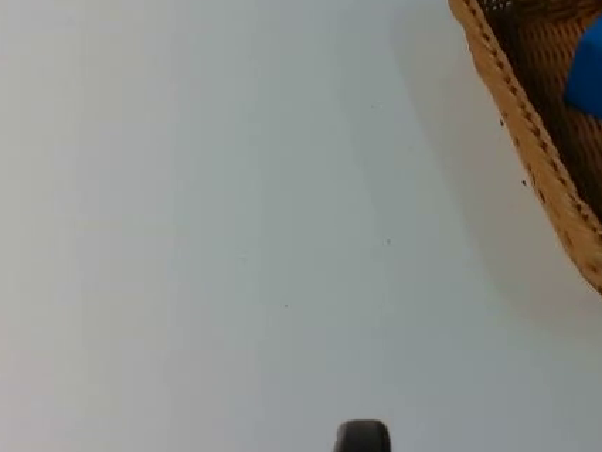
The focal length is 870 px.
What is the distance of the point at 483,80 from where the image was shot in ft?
1.826

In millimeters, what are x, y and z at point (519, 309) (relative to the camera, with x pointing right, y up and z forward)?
(121, -46, 476)

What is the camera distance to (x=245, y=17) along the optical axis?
2.163 feet

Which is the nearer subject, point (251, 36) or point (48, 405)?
point (48, 405)

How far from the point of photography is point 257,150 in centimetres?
56.5

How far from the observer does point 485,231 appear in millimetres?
514

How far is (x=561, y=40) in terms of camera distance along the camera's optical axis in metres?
0.620

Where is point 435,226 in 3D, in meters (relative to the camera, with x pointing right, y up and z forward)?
(0.081, 0.000, 0.518)

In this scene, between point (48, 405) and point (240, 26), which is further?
point (240, 26)

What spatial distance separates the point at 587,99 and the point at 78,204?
0.329 m

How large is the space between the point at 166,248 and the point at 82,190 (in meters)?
0.073

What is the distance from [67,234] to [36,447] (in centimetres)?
13.6

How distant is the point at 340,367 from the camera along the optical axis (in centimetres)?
45.6

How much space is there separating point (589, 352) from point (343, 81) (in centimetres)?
25.8

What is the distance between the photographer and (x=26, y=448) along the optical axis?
433 mm

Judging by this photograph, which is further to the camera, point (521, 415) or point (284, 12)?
point (284, 12)

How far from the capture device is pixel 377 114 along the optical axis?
23.03 inches

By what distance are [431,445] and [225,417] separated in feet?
0.339

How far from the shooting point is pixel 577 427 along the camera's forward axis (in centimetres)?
42.9

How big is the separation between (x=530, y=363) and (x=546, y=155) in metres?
0.113

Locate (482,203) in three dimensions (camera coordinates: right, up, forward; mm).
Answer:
(112, 14, 529)
